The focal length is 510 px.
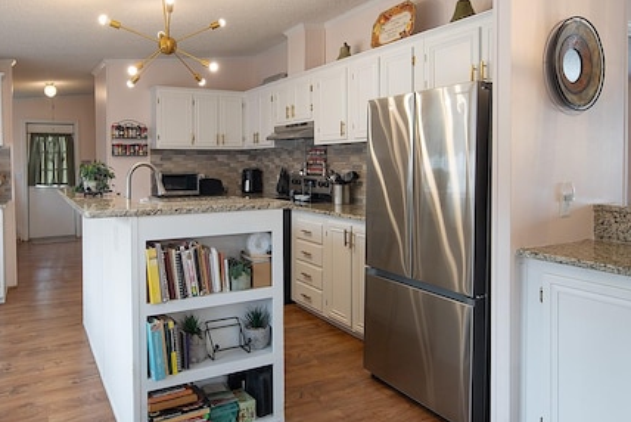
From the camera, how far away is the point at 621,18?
2.72m

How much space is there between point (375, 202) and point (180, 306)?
1.33 m

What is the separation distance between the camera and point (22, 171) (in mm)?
7986

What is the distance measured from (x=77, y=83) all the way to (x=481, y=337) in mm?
6721

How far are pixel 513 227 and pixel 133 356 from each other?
5.78 feet

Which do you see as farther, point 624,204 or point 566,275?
point 624,204

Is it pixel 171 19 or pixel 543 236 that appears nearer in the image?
pixel 543 236

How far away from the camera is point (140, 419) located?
218cm

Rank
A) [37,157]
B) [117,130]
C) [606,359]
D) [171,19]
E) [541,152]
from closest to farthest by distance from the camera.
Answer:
[606,359], [541,152], [171,19], [117,130], [37,157]

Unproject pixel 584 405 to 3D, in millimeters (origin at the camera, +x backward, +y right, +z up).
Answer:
(-2138, 1047, -765)

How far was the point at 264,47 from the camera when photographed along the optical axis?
562cm

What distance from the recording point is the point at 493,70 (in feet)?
7.90

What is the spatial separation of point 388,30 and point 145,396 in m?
2.97

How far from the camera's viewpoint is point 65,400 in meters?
2.72

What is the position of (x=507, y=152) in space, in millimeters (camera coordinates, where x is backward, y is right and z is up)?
(-2325, 820, 250)

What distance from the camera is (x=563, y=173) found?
251cm

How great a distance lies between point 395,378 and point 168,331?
1367 millimetres

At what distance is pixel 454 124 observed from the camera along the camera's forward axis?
2.53 metres

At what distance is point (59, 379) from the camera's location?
9.82 ft

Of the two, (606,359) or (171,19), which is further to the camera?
(171,19)

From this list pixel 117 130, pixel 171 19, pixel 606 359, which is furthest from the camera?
pixel 117 130

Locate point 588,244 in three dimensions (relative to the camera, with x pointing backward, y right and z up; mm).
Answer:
(-2490, 1233, -153)

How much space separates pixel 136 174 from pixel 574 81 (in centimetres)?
438
